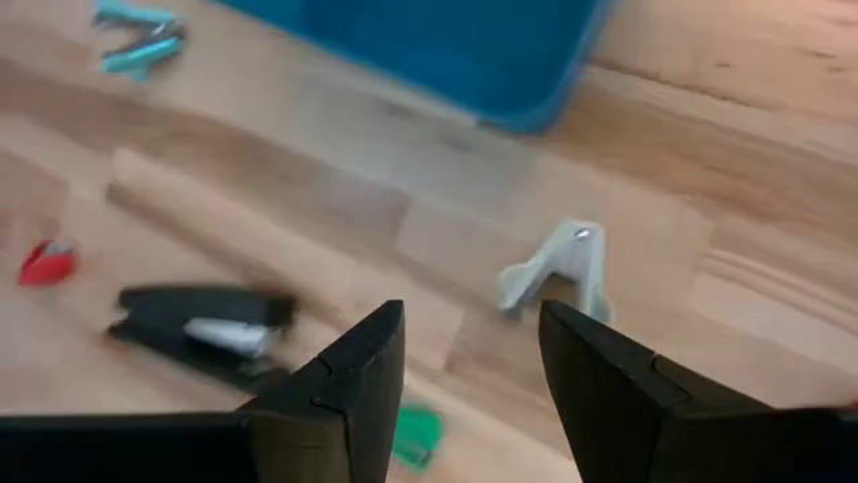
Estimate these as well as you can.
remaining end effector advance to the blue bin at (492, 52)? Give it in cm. 13.9
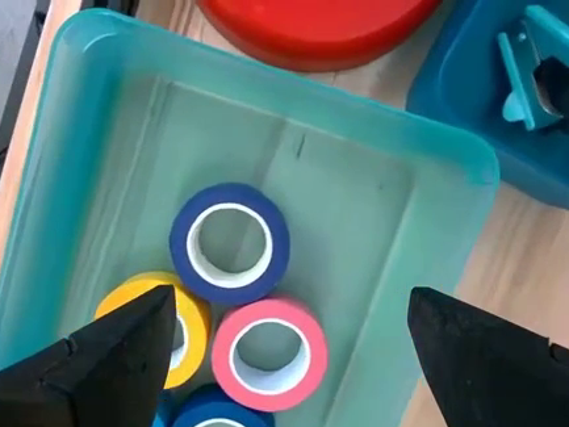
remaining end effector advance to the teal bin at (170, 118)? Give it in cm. 14.3
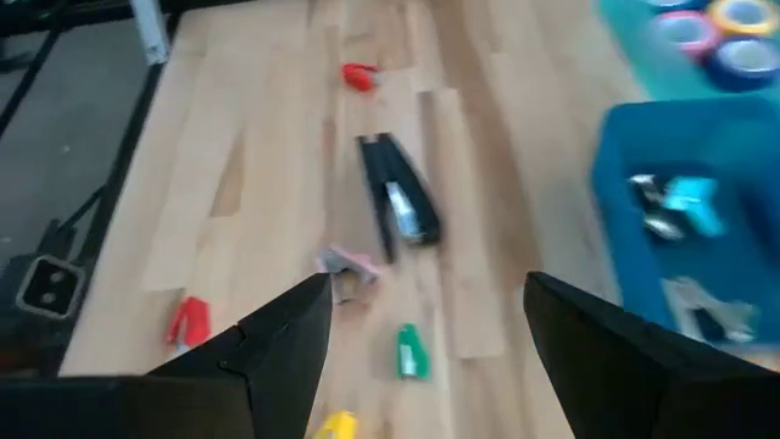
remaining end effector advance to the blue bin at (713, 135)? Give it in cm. 23.9
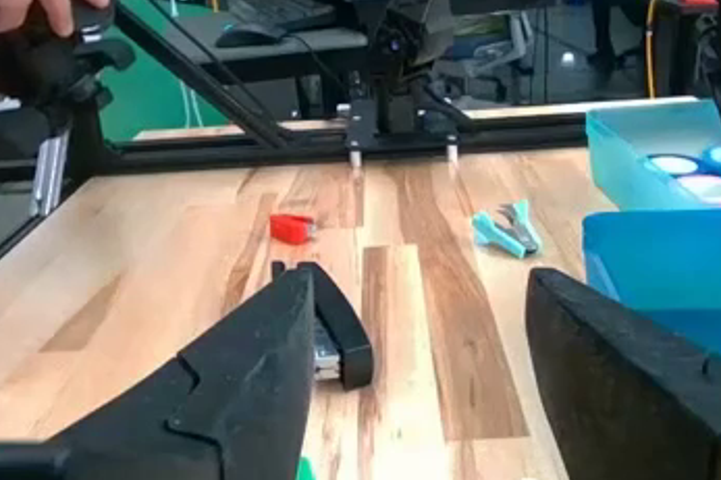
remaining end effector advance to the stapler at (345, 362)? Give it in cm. 22.0
